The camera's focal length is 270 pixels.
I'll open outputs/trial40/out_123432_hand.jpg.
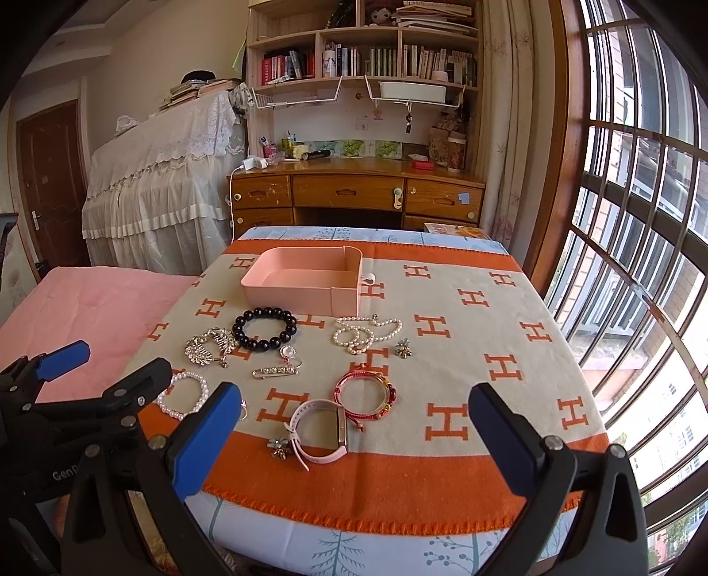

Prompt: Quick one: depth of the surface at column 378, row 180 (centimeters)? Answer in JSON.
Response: {"estimate_cm": 103.5}

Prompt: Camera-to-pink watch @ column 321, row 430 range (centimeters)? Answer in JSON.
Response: {"estimate_cm": 24.8}

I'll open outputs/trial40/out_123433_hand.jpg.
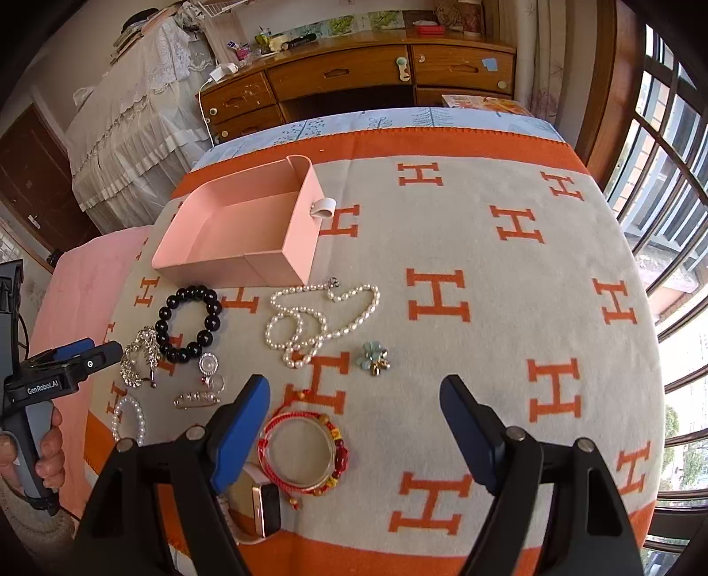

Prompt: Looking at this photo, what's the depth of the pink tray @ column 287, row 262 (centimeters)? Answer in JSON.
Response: {"estimate_cm": 19.4}

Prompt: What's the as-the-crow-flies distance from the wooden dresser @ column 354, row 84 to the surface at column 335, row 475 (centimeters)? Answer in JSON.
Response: {"estimate_cm": 100.6}

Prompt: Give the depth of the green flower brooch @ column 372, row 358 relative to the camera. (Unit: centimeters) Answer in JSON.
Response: {"estimate_cm": 17.3}

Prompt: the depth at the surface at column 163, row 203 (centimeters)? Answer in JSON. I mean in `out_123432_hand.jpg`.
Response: {"estimate_cm": 110.9}

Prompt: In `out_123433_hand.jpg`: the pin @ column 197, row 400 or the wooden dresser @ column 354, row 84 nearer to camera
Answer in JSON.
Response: {"estimate": "pin"}

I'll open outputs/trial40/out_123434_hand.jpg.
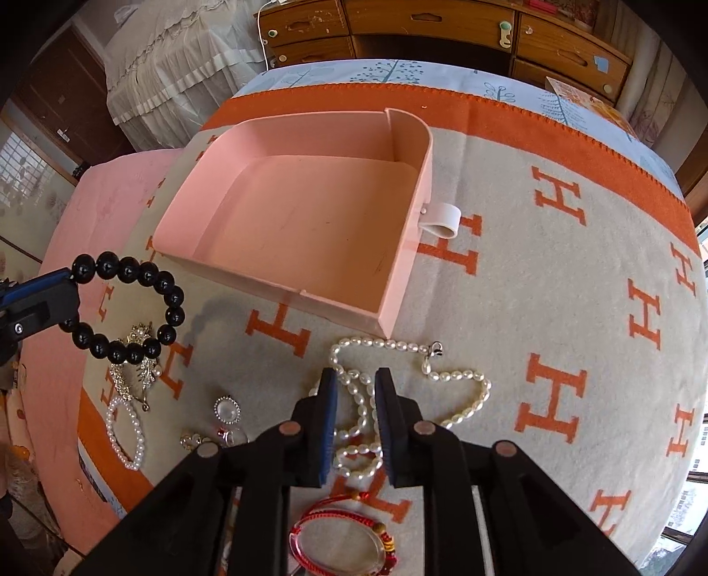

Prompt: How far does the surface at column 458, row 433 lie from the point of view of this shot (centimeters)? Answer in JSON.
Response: {"estimate_cm": 12.5}

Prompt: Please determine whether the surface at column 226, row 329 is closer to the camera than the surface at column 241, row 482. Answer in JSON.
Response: {"estimate": false}

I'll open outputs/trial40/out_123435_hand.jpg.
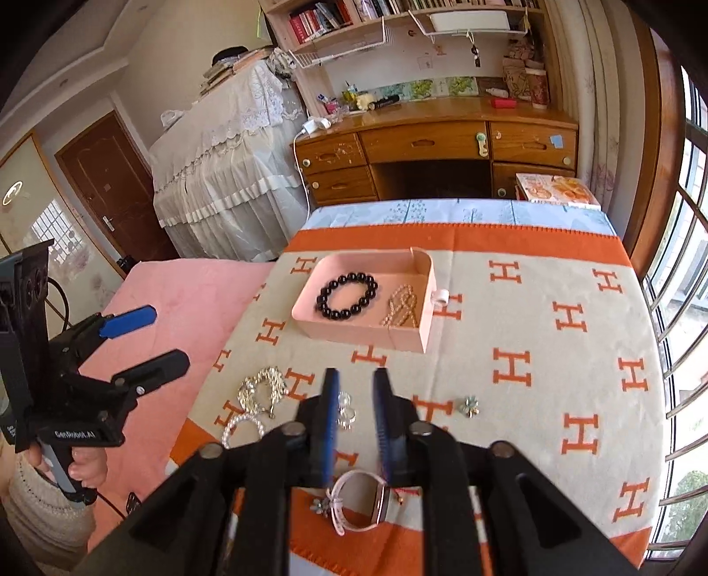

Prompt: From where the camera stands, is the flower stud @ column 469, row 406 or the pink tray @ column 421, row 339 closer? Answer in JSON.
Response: {"estimate": "flower stud"}

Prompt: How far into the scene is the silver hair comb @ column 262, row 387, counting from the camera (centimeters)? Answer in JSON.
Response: {"estimate_cm": 35.3}

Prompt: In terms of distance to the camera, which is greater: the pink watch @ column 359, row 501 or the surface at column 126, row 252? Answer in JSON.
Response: {"estimate": "surface at column 126, row 252"}

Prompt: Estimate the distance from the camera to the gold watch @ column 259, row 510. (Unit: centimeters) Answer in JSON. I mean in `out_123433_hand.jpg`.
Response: {"estimate_cm": 13.1}

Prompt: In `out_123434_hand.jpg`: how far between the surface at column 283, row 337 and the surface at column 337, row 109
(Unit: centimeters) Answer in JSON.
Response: {"estimate_cm": 22.5}

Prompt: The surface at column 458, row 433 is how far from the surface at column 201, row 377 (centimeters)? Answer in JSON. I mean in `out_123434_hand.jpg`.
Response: {"estimate_cm": 16.9}

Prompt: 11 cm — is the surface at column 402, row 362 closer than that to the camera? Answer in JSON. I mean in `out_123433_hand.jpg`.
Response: {"estimate": false}

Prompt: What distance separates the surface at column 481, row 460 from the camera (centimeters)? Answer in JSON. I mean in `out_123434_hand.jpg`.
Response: {"estimate_cm": 6.6}

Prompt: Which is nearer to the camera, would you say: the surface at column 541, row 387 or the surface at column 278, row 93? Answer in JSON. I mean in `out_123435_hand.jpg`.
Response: {"estimate": "surface at column 541, row 387"}

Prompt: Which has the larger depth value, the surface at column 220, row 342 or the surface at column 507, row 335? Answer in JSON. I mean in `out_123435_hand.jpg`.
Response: {"estimate": "surface at column 220, row 342"}

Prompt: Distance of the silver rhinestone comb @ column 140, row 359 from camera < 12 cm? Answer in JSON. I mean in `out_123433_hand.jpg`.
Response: {"estimate": false}

